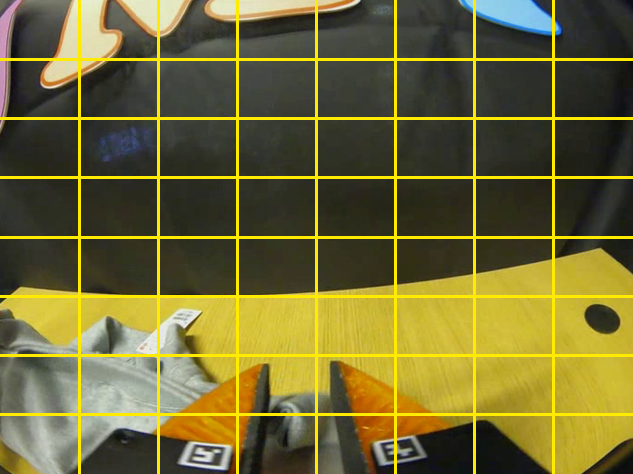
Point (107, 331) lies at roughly twenty-seven centimetres from the camera.
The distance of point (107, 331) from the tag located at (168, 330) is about nine centimetres.
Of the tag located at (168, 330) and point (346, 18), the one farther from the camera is the tag located at (168, 330).
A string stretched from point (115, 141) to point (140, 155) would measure four centimetres.
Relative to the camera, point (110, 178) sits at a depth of twenty-nine centimetres.
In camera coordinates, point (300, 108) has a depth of twenty-five centimetres.
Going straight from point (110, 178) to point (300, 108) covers twenty-four centimetres.
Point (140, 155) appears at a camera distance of twenty-seven centimetres.
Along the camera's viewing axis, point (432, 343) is twenty-five centimetres out.
